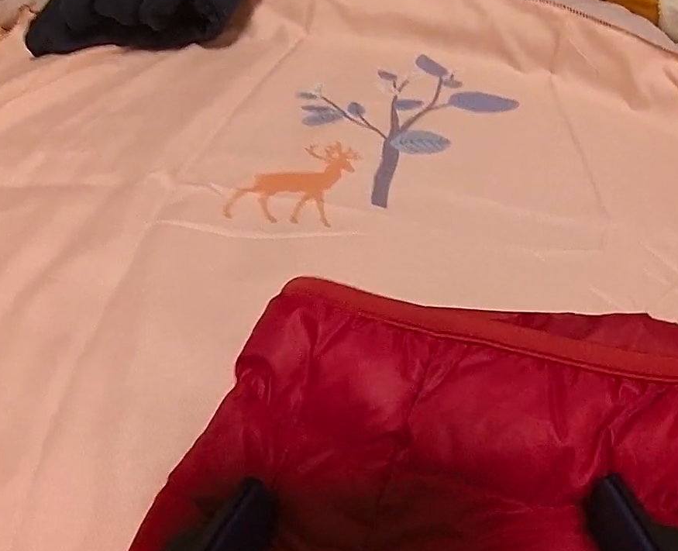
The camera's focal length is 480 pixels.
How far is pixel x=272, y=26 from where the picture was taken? It's roughly 16.8 inches from the lens.
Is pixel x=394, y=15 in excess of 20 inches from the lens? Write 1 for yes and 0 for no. 0
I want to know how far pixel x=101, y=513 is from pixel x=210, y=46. Estimated: 15.9 inches.
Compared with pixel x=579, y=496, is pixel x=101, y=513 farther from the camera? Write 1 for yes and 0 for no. 1
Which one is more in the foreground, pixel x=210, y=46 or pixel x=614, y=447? That would be pixel x=614, y=447.
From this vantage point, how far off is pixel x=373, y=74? Maybe 14.5 inches.
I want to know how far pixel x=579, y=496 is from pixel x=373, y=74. About 13.8 inches, straight-line.
